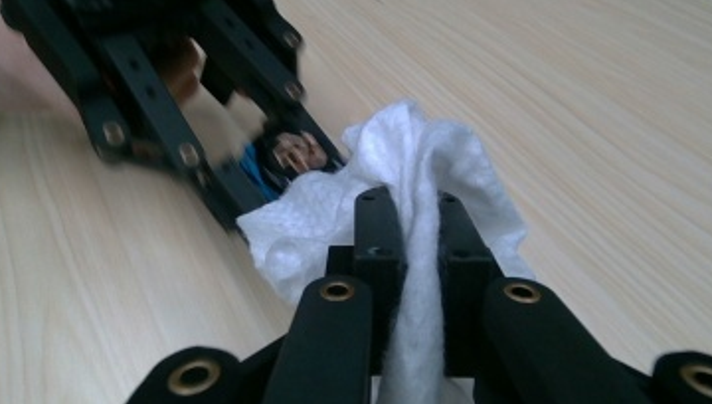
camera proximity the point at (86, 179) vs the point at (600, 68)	The point at (86, 179)
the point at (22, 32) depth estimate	13.5cm
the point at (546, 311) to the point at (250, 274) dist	15.8cm
